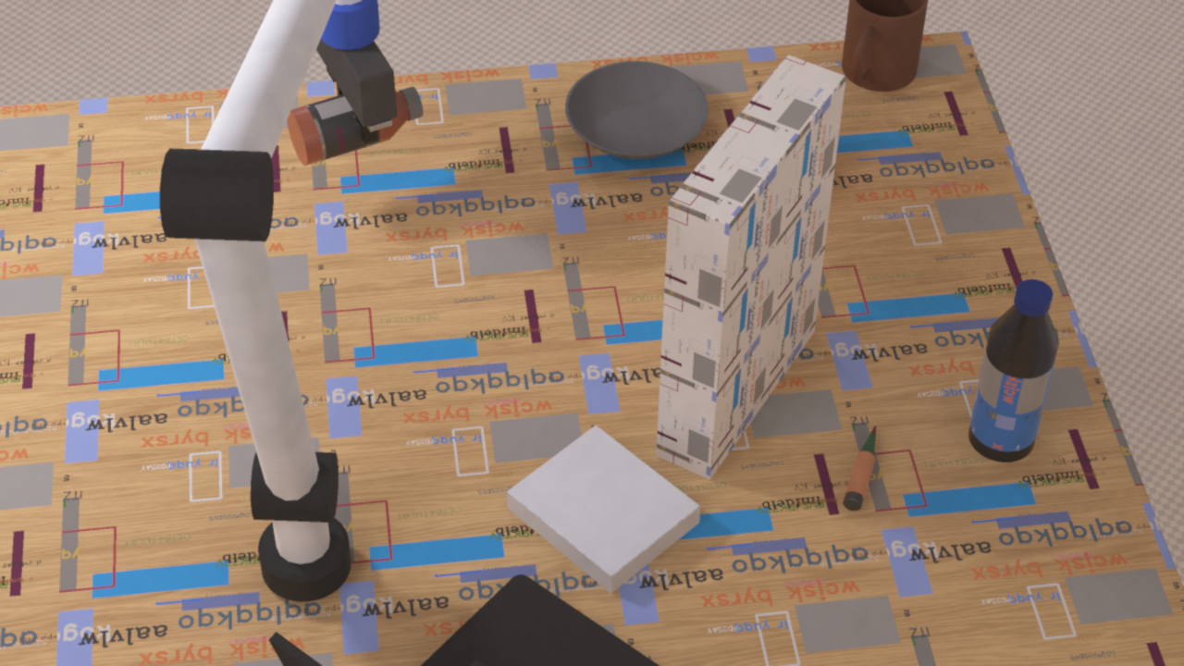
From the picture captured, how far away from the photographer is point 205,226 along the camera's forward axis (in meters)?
1.359

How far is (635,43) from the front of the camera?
11.105 ft

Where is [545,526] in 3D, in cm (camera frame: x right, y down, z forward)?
(-3.9, 16.2, 182.8)

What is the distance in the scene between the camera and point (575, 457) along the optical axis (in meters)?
1.872

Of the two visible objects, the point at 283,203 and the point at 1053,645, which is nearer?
the point at 1053,645

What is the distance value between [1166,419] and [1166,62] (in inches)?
29.03

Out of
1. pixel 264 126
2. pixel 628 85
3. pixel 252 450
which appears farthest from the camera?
pixel 628 85

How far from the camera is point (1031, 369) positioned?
1816 mm

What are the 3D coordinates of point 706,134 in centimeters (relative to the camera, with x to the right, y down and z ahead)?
(11.5, -19.9, 219.1)

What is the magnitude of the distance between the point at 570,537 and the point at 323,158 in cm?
44.9

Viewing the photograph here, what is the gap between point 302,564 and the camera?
5.832 feet

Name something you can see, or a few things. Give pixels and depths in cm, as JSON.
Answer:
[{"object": "mug", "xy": [883, 43], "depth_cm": 219.2}, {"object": "box", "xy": [603, 508], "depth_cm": 183.4}]

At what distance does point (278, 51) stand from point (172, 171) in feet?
0.718

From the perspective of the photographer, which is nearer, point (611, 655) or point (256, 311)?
point (256, 311)

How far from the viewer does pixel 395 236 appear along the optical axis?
6.849 feet

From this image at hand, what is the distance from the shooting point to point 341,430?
1921 mm

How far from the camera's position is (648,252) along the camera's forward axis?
2.076 metres

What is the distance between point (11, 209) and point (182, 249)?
17.9cm
